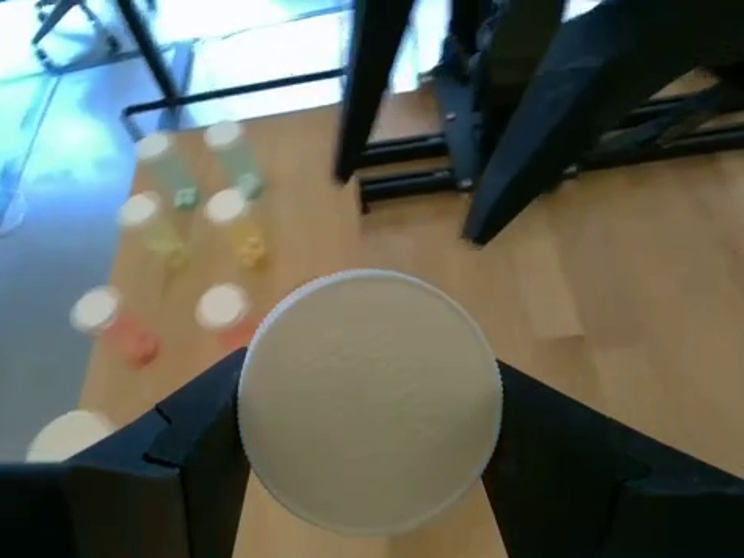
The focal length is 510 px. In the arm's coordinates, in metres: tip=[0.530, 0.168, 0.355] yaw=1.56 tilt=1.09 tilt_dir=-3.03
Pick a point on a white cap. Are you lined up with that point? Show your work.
White cap: pixel (364, 411)
Spot straight below the gripper: (368, 376)
Offset right in the image ≈ 0.000 m
Offset up in the image ≈ -0.012 m
Image right, in the arm's axes = (cos(yaw), sin(yaw)) = (cos(1.56), sin(1.56)) = (0.011, 1.000)
Image up, in the arm's axes = (-sin(yaw), cos(yaw)) = (-1.000, 0.011)
Move = offset right × image right + offset up × image up = 0.000 × (0.011, 1.000) + (-0.012) × (-1.000, 0.011) = (0.012, 0.000) m
Target = tip + move = (0.530, 0.168) + (0.012, 0.000) = (0.542, 0.168) m
Distance to move = √(0.012² + 0.000²) = 0.012 m
Lined up (within 0.02 m)? 0.012 < 0.02, so yes
